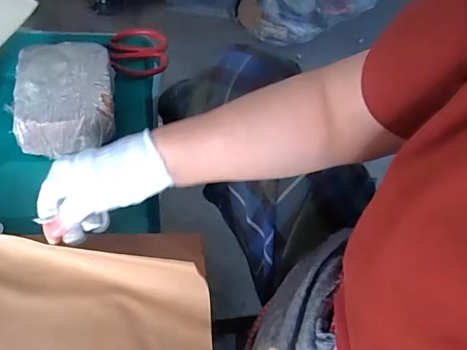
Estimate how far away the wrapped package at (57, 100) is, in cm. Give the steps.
Edges: (62, 42), (62, 157)
Physical span ~ 14.7 cm
Apparent span = 157 - 42 = 115 px
Focal length ~ 410 px
Depth = focal length * physical span / apparent span = 410 * 14.7 / 115 = 52.4 cm
